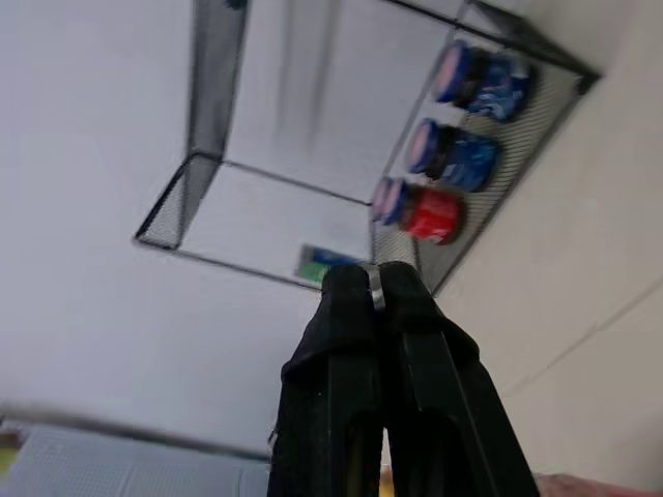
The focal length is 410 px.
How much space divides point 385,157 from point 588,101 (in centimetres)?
31.9

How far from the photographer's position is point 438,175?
41.6 centimetres

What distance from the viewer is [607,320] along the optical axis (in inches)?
9.65

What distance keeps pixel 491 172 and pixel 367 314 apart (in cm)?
38.6

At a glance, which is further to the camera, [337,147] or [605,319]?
[337,147]

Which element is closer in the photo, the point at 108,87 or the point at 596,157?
the point at 596,157

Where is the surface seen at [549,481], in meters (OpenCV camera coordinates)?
(0.086, 0.091, 0.159)

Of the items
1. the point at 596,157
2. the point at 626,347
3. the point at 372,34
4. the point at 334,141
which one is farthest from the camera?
the point at 334,141

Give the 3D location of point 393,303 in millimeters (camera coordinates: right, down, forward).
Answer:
(12, 10, 76)

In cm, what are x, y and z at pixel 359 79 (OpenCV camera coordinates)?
(4.0, -22.4, 53.6)

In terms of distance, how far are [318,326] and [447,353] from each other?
2.2cm

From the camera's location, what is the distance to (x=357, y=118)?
0.576 metres

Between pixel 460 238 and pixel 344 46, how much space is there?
0.912 ft

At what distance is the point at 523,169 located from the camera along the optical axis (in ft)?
1.213

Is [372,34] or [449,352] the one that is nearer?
[449,352]

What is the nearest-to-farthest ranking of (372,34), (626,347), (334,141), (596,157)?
(626,347) < (596,157) < (372,34) < (334,141)

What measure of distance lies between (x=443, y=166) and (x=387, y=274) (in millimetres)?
344

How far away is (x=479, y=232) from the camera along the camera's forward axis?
1.367 feet

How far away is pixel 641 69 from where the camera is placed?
0.898ft

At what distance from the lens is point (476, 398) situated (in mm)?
62

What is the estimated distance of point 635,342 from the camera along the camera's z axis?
22.4 centimetres

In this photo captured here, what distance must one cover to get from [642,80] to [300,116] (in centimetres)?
40.6

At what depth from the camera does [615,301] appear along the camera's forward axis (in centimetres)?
24.3
